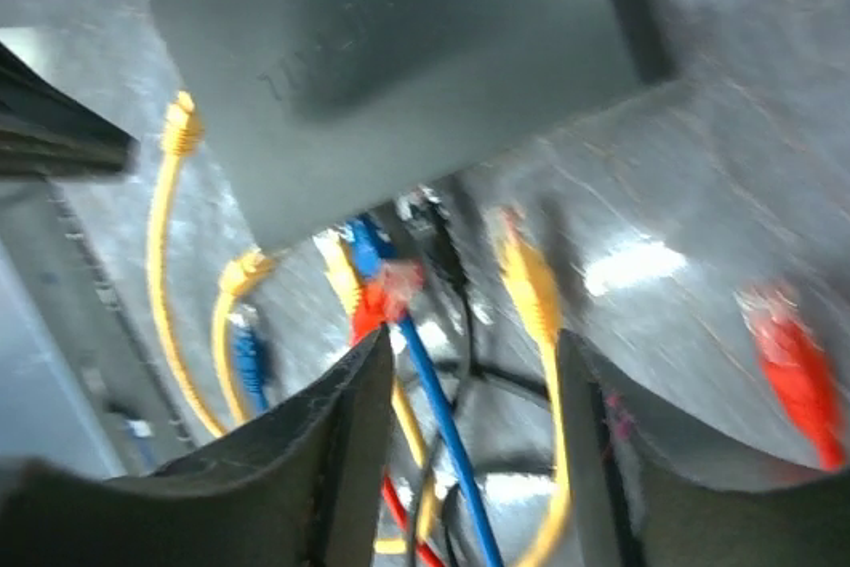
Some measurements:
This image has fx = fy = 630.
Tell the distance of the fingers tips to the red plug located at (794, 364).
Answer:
about 0.080 m
